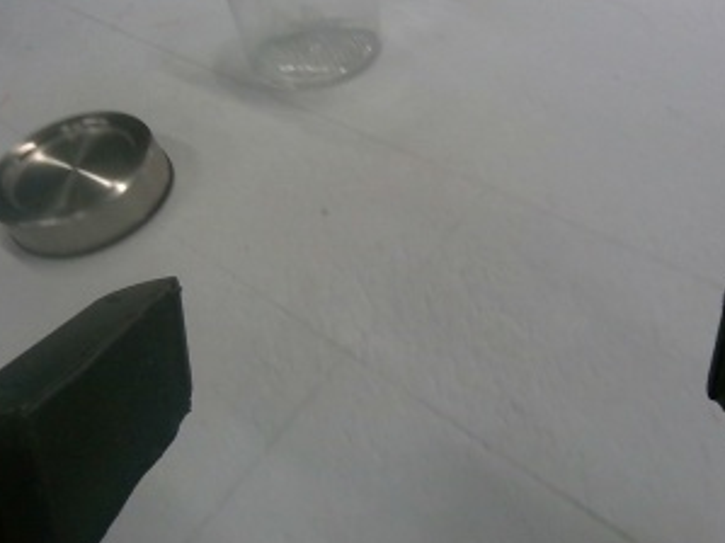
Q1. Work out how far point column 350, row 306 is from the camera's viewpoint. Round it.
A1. 8 in

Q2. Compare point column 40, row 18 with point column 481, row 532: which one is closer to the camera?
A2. point column 481, row 532

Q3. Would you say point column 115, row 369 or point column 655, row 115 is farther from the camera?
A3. point column 655, row 115

